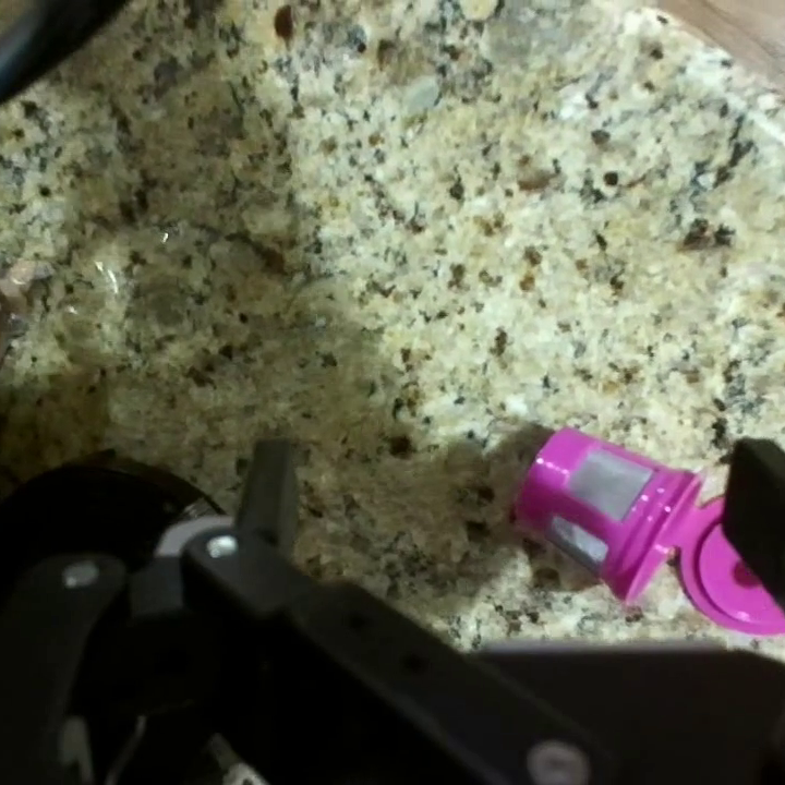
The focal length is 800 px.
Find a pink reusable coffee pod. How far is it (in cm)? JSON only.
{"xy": [605, 503], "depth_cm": 23.8}
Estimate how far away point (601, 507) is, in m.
0.238
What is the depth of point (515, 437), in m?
0.285
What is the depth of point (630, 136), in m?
0.258
